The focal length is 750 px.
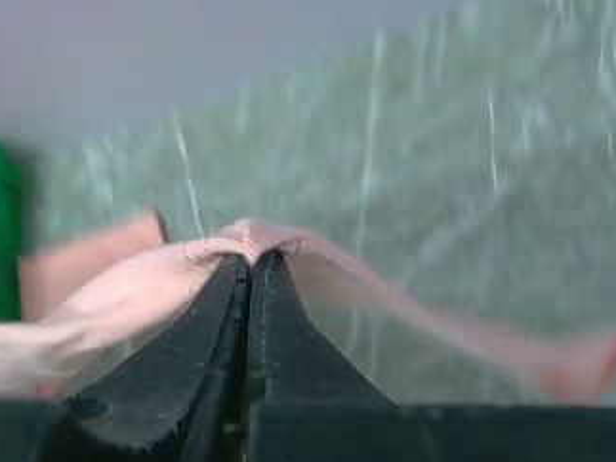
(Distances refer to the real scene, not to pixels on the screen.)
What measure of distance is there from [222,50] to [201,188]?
0.462 ft

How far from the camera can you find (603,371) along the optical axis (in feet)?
1.840

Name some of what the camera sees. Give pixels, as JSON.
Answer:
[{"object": "peach cloth", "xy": [119, 300]}]

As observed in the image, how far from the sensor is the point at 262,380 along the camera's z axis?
0.085m

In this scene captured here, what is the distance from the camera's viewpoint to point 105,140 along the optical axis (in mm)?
849

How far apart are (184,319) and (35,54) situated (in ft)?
2.243

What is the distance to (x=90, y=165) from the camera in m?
0.844

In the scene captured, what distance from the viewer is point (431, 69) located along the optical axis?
0.703 metres

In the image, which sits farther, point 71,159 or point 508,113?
point 71,159

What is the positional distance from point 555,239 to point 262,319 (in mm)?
537

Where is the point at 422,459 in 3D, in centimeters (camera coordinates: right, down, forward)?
(0.5, 1.0, 3.3)

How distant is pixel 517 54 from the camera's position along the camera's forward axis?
0.671m

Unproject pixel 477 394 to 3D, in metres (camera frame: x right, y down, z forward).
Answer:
(0.129, 0.124, 0.590)

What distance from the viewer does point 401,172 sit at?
2.231ft

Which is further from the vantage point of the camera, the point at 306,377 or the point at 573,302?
the point at 573,302

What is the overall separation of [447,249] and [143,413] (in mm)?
580

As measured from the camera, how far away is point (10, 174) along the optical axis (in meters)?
0.849

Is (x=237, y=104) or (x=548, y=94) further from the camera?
(x=237, y=104)
